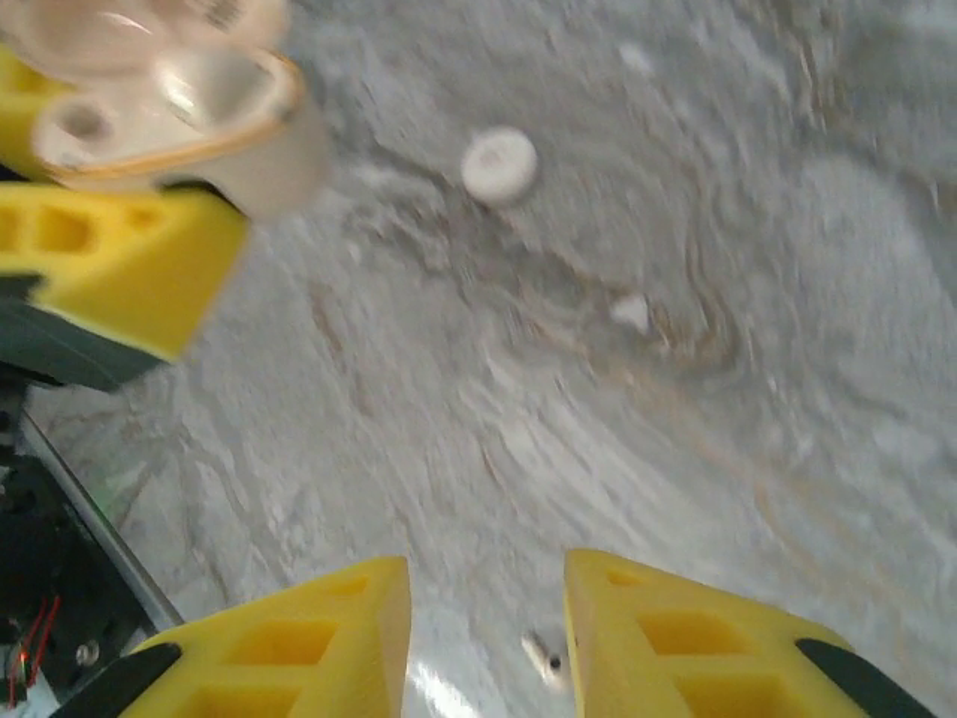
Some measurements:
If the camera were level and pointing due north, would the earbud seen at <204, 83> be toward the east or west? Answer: west
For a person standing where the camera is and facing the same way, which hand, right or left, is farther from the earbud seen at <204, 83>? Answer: right
